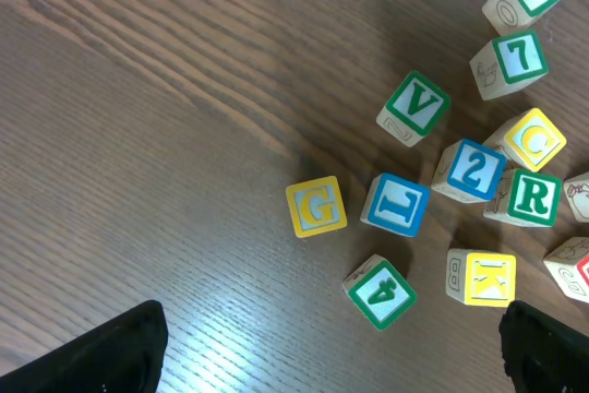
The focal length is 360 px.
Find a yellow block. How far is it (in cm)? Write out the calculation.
Pixel: (317, 211)
Edges: (290, 213), (342, 200)
Span in the image = sqrt((342 - 290)**2 + (213 - 200)**2) = 54 px
Actual span ~ 3.0 cm
Depth = focal length * actual span / span in the image = 360 * 3.0 / 54 = 20.0 cm
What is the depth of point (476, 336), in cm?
23.2
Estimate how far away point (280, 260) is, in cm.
22.8
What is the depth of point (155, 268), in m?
0.22
